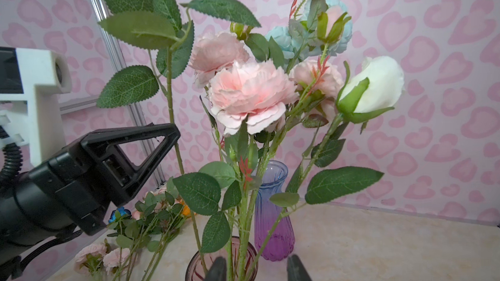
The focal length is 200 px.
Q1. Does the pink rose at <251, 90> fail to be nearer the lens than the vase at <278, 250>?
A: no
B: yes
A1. A

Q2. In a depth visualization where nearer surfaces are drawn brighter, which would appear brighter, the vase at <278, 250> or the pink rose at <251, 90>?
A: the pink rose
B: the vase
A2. A

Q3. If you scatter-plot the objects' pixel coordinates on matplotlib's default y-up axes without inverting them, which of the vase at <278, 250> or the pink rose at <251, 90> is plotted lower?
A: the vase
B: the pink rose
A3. B

